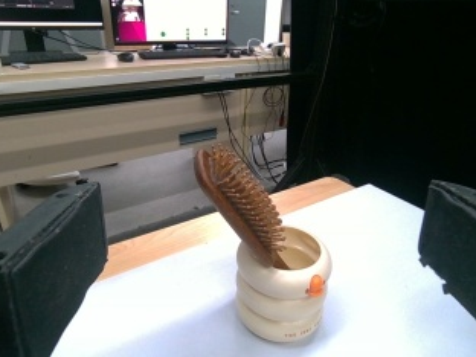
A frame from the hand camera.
<question>Figure out the length of the reddish-brown wooden hairbrush. Reply in plain English.</question>
<answer>4.8 in end to end.</answer>
<question>how far between the small orange knob at (315, 292) and the reddish-brown wooden hairbrush at (234, 189)
Reply in plain English.</question>
<answer>~5.3 in</answer>
<question>Tell me the distance from the camera to the reddish-brown wooden hairbrush. Reply in plain English.</question>
<answer>Roughly 11.5 in.</answer>
